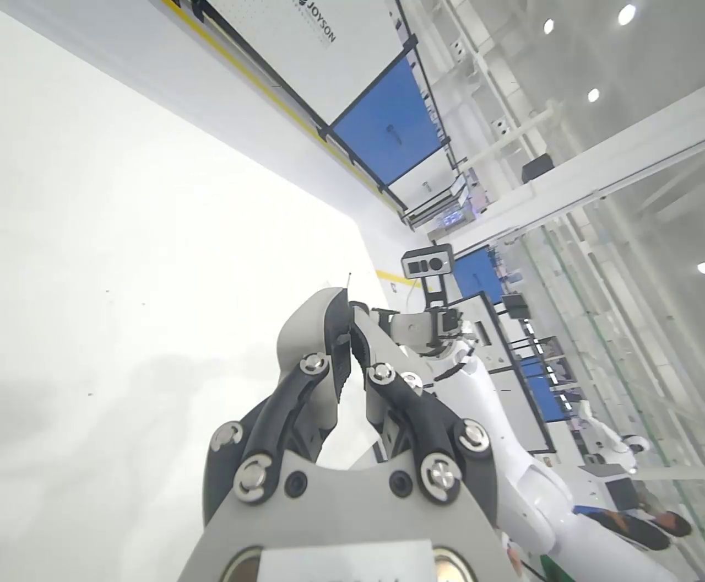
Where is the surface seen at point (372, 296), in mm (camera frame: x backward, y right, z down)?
(-728, 78, -29)

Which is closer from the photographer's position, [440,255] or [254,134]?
[440,255]

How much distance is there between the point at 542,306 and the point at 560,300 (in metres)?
0.25

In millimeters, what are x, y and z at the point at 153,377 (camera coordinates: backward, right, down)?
(-243, -187, 68)

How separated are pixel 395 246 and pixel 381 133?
125.2 centimetres

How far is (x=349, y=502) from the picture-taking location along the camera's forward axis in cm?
5.5

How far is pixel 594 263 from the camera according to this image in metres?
3.37

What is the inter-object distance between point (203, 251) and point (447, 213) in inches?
157.36

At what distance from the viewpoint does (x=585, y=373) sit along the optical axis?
3601 millimetres

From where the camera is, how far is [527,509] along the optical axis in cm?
39.5

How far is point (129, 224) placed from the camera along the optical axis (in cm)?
27.3

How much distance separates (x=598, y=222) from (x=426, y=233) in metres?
2.21

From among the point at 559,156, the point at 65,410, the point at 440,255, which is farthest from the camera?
the point at 559,156

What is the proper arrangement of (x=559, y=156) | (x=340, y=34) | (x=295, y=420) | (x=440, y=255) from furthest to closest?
(x=559, y=156), (x=340, y=34), (x=440, y=255), (x=295, y=420)

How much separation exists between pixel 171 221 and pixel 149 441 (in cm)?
24.9

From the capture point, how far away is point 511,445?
42.0cm

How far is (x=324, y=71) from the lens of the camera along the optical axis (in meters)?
1.89

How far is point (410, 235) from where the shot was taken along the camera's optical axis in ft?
13.06

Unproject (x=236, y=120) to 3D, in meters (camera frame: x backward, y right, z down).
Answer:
(-1.572, -0.690, -1.175)

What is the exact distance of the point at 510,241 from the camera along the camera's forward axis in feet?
11.51

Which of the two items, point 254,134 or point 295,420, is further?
point 254,134

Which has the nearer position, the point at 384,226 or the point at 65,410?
the point at 65,410

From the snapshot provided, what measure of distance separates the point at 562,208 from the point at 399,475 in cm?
374.6
